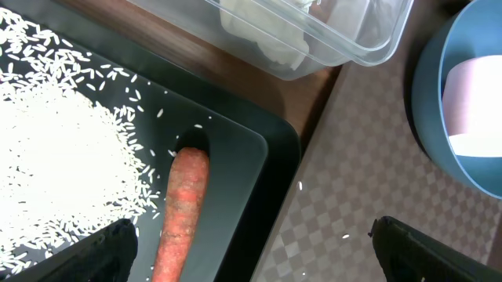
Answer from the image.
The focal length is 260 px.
What's the lateral misalignment of the white rice at (x=55, y=157) relative to the jaws?
a: right by 0.133 m
b: left by 0.133 m
b
What forward distance along the approach axis separates the fingertips from the white rice at (x=55, y=157)?
a: 0.077 m
b: 0.112 m
c: 0.053 m
a
